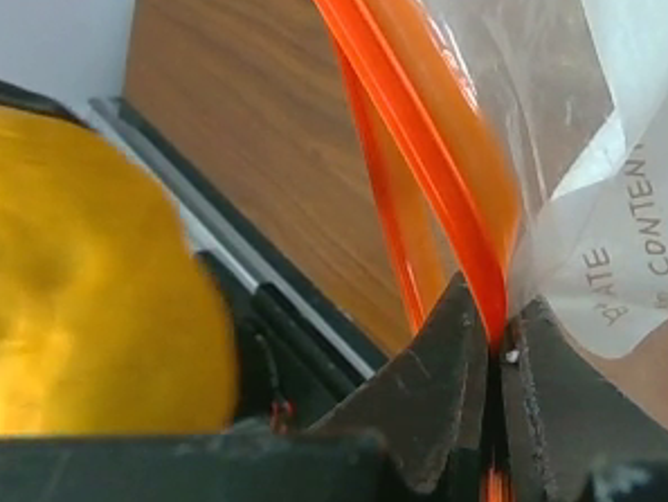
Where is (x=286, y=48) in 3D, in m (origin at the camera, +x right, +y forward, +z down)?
(-0.029, 0.570, -0.129)

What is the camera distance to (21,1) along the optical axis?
0.696 metres

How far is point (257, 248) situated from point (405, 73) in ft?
1.722

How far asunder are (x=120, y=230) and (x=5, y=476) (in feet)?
0.416

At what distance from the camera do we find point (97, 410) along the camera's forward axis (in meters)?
0.147

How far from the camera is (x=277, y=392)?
24.25 inches

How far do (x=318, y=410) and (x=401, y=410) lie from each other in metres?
0.512

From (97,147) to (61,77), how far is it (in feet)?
2.035

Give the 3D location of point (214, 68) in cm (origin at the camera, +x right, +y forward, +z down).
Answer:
(-8.2, 64.1, -12.9)

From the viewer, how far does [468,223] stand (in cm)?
11.8

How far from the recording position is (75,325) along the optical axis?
0.149 m

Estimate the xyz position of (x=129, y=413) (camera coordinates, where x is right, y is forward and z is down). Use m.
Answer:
(-0.032, 0.153, 0.026)

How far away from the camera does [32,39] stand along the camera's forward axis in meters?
0.720

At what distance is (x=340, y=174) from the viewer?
551mm

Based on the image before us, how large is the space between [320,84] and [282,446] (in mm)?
526

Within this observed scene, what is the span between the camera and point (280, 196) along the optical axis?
1.985 feet

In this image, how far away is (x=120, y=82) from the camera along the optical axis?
0.783 meters
